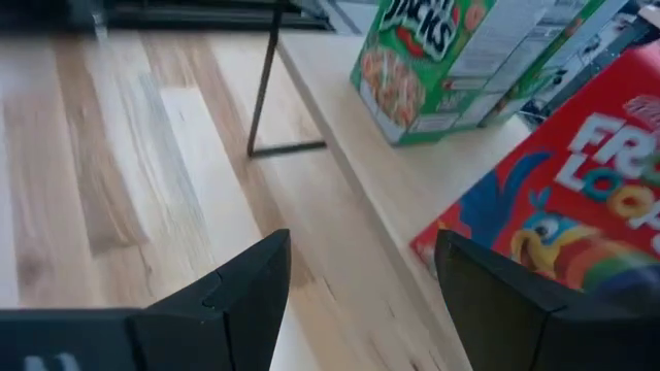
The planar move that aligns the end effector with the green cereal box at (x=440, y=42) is 5 centimeters to the right and 7 centimeters up.
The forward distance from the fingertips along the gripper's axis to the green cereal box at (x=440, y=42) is 10 centimeters.
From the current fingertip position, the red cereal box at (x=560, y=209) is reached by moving 7 centimeters to the right, 1 centimeter up and 1 centimeter forward.
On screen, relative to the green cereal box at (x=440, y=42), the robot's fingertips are lower.
